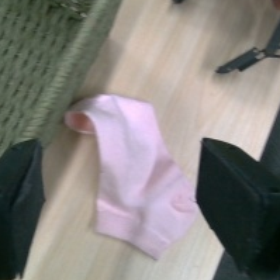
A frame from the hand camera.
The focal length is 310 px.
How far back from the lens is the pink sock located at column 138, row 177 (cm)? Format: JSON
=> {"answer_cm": 27.8}
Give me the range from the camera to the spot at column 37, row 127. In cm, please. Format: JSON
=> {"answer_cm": 14.0}
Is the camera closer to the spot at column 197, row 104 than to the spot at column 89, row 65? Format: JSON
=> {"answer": false}
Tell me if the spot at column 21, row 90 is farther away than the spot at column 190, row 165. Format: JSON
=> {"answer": false}
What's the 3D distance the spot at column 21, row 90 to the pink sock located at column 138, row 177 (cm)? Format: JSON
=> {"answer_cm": 12.8}
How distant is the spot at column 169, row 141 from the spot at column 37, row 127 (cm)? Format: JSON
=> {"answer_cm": 17.2}
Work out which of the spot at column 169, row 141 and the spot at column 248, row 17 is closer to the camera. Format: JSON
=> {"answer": "spot at column 169, row 141"}
